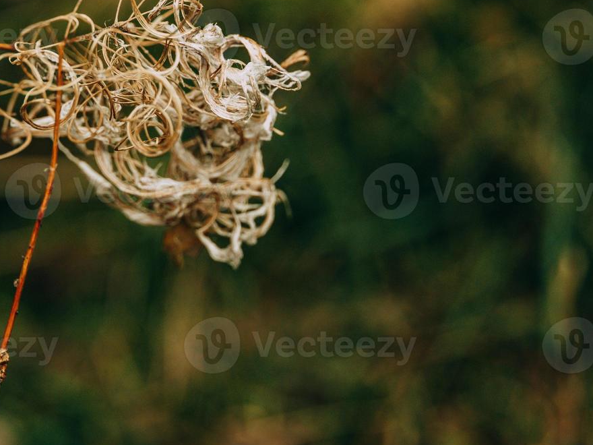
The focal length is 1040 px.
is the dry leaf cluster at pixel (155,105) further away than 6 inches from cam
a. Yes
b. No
a

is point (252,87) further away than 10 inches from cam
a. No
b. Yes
a

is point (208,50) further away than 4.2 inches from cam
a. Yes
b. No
a

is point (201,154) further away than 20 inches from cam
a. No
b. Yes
a

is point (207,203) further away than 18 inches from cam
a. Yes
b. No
b

